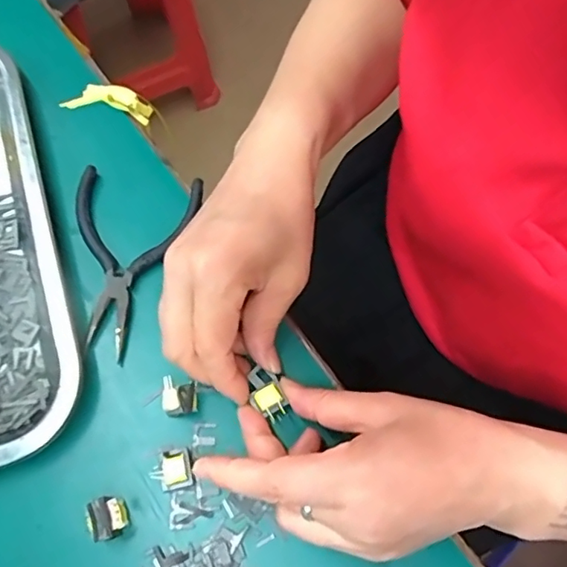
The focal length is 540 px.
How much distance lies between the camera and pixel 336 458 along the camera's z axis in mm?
233

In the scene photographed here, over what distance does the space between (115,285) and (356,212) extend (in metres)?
0.216

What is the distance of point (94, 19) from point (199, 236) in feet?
3.757

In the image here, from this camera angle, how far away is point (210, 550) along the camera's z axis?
0.272 m

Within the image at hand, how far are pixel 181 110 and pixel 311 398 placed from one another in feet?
3.433

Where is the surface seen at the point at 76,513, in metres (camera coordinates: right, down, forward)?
(-0.108, 0.119, 0.281)

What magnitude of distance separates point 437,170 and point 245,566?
216 millimetres

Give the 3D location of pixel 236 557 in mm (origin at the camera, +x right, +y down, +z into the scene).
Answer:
(-24, 137, 271)

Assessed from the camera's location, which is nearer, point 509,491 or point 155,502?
point 509,491

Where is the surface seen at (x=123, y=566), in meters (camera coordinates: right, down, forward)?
(-0.080, 0.141, 0.270)

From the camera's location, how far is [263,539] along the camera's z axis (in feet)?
0.906

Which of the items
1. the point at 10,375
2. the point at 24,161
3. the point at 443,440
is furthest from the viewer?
the point at 24,161

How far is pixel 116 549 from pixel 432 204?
0.235 m

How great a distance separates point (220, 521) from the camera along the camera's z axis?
0.279 m

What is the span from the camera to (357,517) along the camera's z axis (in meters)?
0.228

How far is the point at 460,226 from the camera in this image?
0.263 meters

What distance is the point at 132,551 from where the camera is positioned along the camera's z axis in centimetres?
27.1

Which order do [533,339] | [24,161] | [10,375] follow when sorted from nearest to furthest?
[533,339]
[10,375]
[24,161]

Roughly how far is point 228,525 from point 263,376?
78mm

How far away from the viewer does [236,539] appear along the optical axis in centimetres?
27.4

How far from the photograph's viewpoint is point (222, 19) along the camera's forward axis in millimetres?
1776

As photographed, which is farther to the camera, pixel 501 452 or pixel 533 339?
pixel 533 339
